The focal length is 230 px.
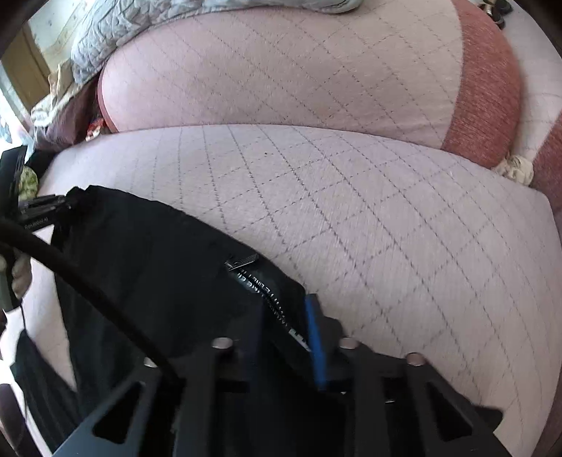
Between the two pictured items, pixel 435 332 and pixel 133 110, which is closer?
pixel 435 332

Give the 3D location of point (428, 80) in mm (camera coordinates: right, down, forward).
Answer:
(139, -144, 144)

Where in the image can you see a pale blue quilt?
(211, 7)

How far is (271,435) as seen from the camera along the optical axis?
0.269 ft

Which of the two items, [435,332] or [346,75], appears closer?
[435,332]

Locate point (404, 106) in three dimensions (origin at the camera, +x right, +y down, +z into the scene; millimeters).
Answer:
(124, -126, 179)

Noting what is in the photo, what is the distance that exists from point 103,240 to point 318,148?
240mm

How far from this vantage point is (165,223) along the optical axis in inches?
7.09

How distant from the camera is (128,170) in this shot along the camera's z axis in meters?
0.262

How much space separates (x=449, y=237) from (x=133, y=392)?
0.209m

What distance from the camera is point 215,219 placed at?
18.3cm

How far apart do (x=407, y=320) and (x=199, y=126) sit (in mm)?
336

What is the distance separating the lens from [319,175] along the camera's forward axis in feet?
0.621

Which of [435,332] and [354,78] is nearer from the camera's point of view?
[435,332]

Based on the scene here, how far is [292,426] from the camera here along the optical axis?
3.37 inches

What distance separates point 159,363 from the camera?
0.196 feet

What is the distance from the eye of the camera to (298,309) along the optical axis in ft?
0.397

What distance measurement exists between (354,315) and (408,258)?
0.182ft

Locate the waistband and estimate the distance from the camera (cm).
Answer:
(264, 293), 12.7 cm
